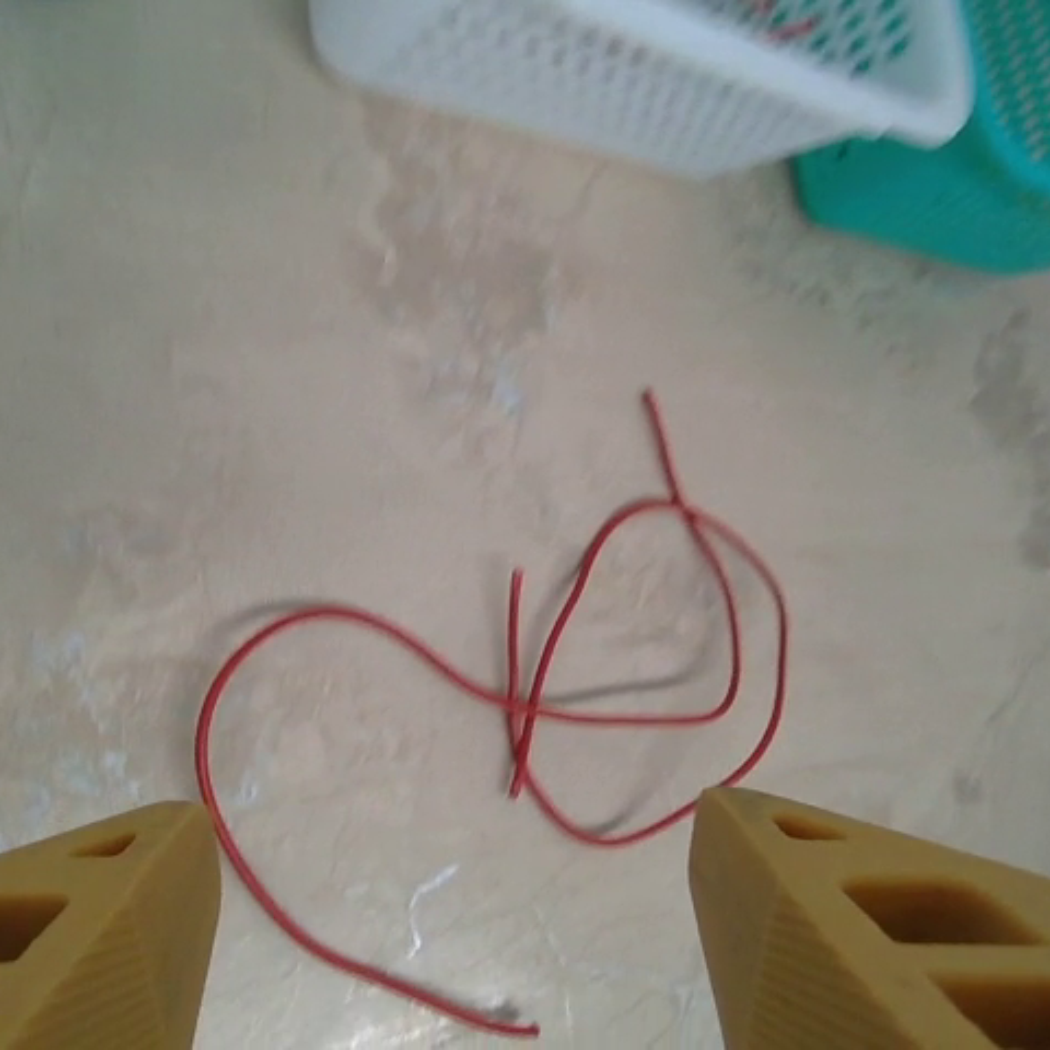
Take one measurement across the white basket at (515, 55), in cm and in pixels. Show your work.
Physical span ~ 22.4 cm
Opposite edges: (372, 88), (970, 88)
Span in the image = 970 - 372 = 598 px
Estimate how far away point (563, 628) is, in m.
0.307
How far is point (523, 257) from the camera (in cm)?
33.2
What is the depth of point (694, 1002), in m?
0.304
